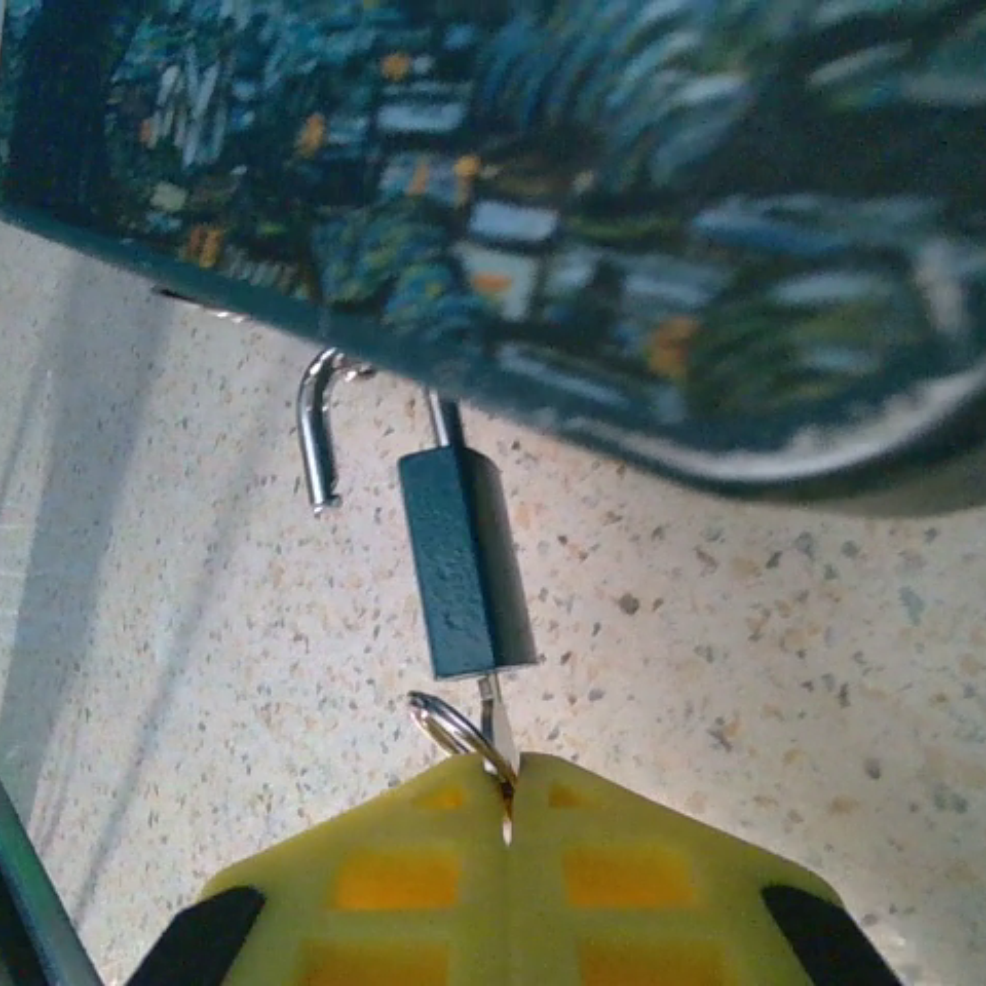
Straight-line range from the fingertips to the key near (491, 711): 11 mm.
